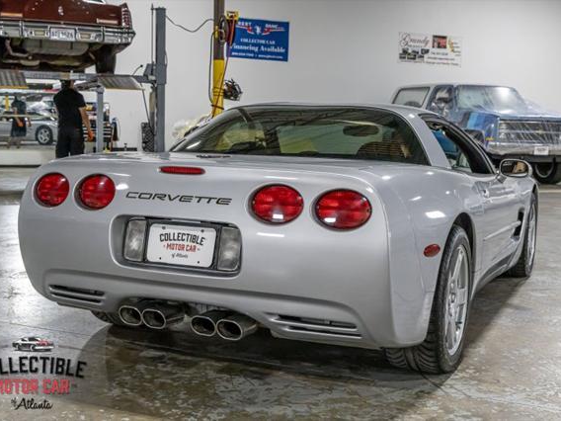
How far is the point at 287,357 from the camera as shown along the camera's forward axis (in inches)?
122

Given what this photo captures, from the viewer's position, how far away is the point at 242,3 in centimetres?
1691

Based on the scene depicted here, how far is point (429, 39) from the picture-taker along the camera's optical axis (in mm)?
18427

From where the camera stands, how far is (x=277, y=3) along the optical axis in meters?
17.1

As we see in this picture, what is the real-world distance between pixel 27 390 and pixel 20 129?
43.6 feet

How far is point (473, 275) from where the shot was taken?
3.24 m

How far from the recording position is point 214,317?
259 cm

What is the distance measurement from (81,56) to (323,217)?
25.7 feet

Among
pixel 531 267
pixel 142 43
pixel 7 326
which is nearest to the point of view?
pixel 7 326

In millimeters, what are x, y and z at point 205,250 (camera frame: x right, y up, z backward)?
(-253, -136, -2560)

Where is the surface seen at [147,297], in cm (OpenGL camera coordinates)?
(-47, -31, -268)

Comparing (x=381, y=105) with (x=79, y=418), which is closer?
(x=79, y=418)

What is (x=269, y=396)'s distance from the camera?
8.66 feet

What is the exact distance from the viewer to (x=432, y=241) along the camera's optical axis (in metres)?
2.64

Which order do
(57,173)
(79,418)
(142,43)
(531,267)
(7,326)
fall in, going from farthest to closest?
(142,43)
(531,267)
(7,326)
(57,173)
(79,418)

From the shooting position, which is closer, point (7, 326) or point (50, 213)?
point (50, 213)

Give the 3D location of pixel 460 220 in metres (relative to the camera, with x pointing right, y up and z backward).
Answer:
(0.74, -0.04, -3.10)

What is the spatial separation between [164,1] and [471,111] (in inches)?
281

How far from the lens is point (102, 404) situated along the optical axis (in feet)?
8.24

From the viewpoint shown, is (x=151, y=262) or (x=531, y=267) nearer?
(x=151, y=262)

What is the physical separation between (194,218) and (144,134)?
37.8 feet

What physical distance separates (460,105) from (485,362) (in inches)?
424

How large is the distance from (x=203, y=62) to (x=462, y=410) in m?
14.7
